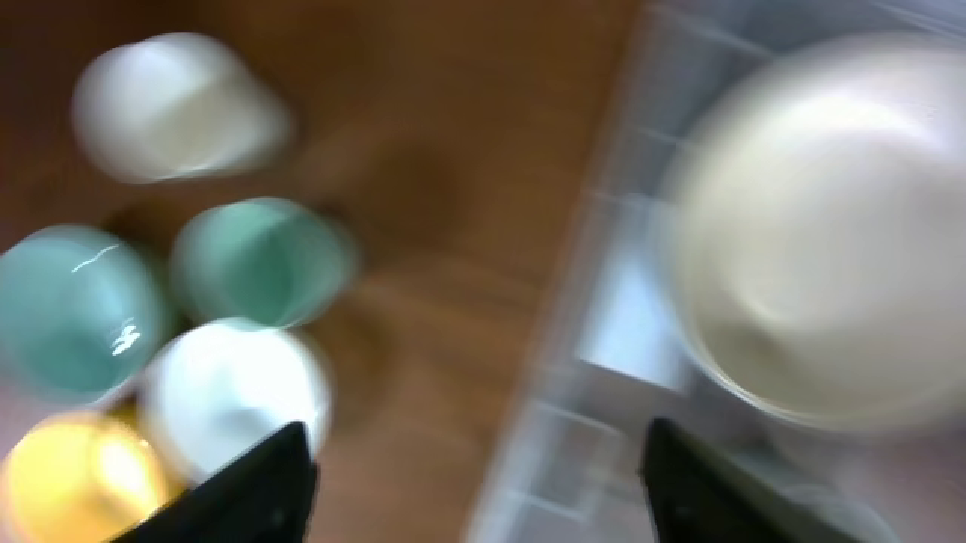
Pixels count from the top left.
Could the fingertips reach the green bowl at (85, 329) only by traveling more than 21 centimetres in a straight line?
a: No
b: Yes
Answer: b
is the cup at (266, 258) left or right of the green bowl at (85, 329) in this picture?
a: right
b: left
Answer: a
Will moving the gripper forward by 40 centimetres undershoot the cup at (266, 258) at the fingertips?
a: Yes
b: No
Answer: b
